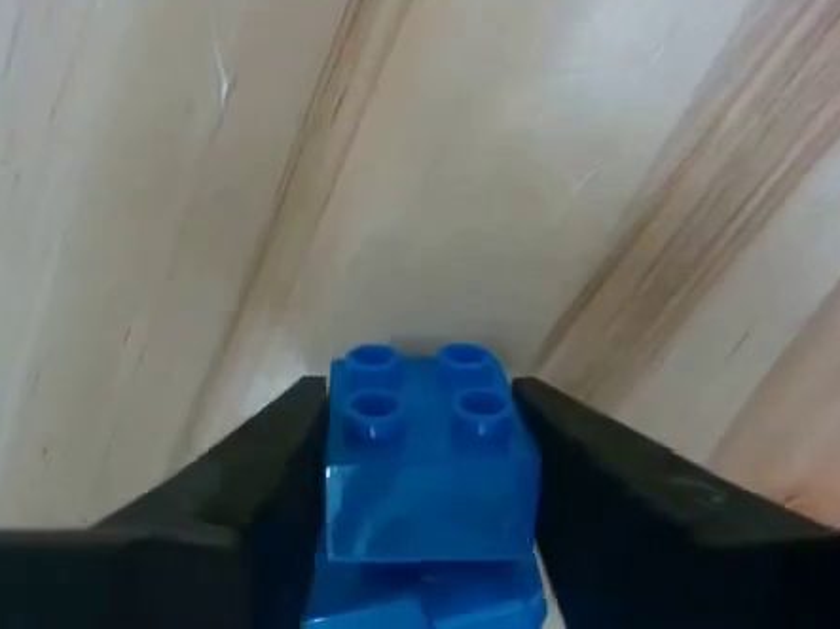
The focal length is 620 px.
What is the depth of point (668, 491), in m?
0.065
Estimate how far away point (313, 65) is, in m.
0.096
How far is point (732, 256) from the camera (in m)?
0.109
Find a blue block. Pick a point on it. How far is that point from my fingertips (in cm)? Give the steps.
Where the fingertips would meet: pixel (422, 401), depth ≈ 11.0 cm
Blue block: pixel (433, 461), depth ≈ 8.5 cm
Ahead = object depth - fingertip depth = 8.5 - 11.0 = -2.5 cm
Right of the fingertips ≈ -0.1 cm
Down from the fingertips ≈ 0.4 cm
Total distance = √(ahead² + right² + down²) = √((-2.5)² + (-0.1)² + 0.4²) = 2.5 cm
